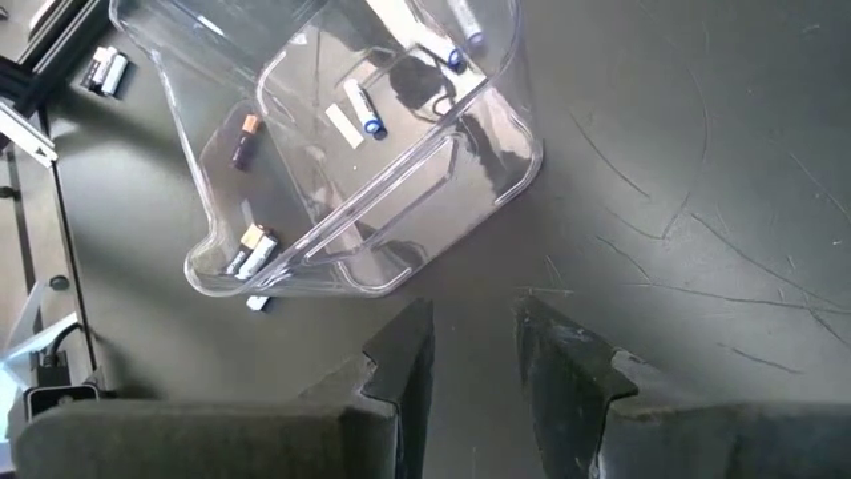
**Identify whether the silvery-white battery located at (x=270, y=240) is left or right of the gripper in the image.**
Left, no doubt.

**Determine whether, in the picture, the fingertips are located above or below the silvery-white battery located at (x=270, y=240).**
The fingertips appear below the silvery-white battery located at (x=270, y=240) in the picture.

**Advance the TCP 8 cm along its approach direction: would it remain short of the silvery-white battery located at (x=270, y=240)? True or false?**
true

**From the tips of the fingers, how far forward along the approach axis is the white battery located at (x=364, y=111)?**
I'd say 20.2 cm.

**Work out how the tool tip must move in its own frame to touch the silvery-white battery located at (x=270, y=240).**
Go 12.1 cm to the left, 4.6 cm down and 18.3 cm forward.

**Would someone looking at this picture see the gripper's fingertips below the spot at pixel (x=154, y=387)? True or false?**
False.

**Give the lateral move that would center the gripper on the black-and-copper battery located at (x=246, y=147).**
It comes to 15.5 cm to the left.

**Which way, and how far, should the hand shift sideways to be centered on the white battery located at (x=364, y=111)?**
Approximately 5.4 cm to the left.

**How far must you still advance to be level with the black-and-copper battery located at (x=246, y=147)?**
Roughly 24.6 cm.

